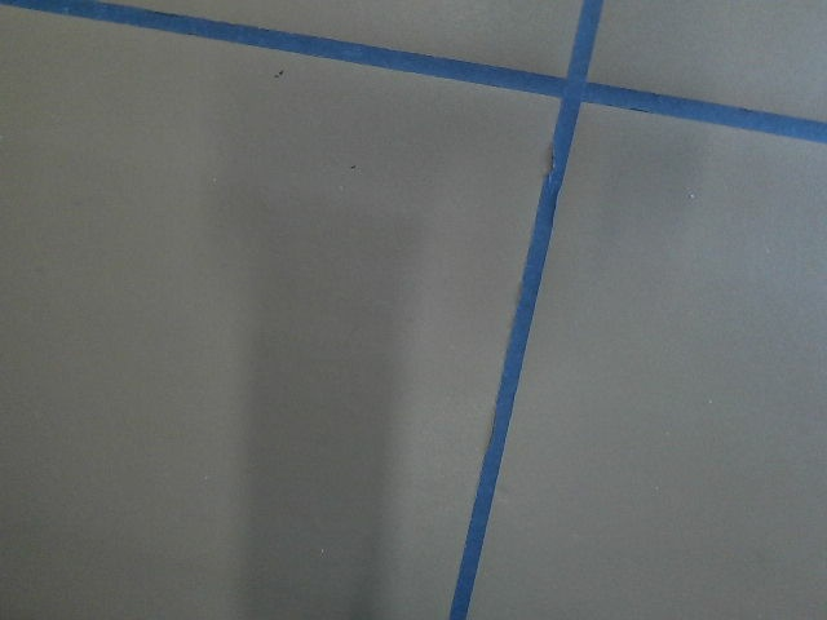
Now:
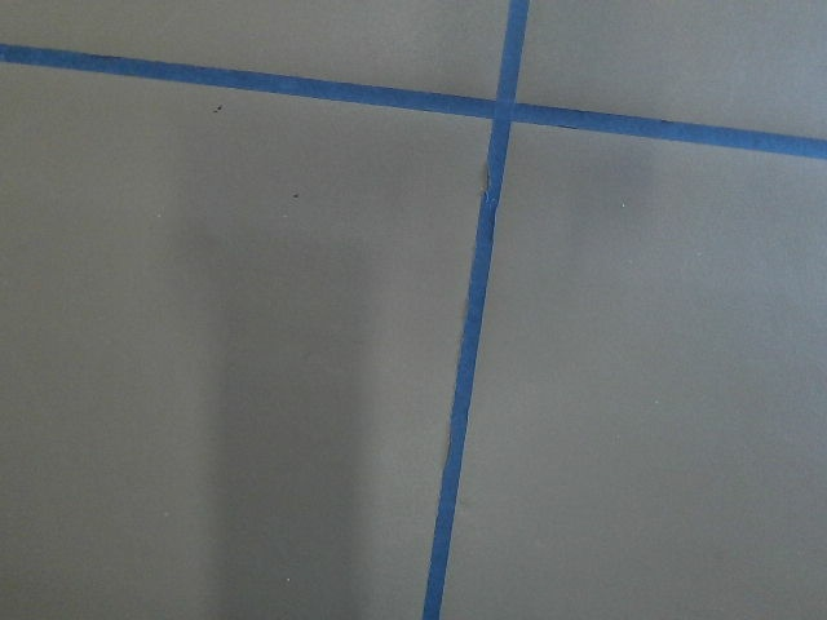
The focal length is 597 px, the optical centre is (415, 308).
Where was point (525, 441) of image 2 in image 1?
[570, 431]
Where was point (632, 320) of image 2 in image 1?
[692, 316]
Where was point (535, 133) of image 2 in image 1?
[605, 115]
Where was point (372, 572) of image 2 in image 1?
[406, 551]
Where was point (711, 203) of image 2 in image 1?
[785, 198]
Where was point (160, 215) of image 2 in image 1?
[215, 179]
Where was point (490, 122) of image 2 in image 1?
[558, 100]
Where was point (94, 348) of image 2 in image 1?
[143, 309]
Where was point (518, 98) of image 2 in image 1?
[590, 77]
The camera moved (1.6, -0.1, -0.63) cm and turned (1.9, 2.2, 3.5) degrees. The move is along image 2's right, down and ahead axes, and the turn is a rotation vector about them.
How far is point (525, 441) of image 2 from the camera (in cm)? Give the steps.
In image 1: (570, 431)
Lens distortion: small
With the camera's turn undone = (570, 431) rotated by (-1.9, -2.2, -3.5) degrees = (555, 442)
Shift in x = 555 - 525 = 30 px
Pixels from centre = 555 - 415 = 140 px
Depth = (focal length · move right - pixels from centre · move ahead) / shift = (597 · 1.6 - 140 · (-0.63)) / 30 = (955.2 - (-88.2)) / 30 = 1043.4 / 30 = 34.8 cm
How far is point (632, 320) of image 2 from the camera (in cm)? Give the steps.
In image 1: (692, 316)
Lens distortion: small
With the camera's turn undone = (692, 316) rotated by (-1.9, -2.2, -3.5) degrees = (665, 320)
Shift in x = 665 - 632 = 33 px
Pixels from centre = 665 - 415 = 250 px
Depth = (focal length · move right - pixels from centre · move ahead) / shift = (597 · 1.6 - 250 · (-0.63)) / 33 = (955.2 - (-157.5)) / 33 = 1112.7 / 33 = 33.7 cm
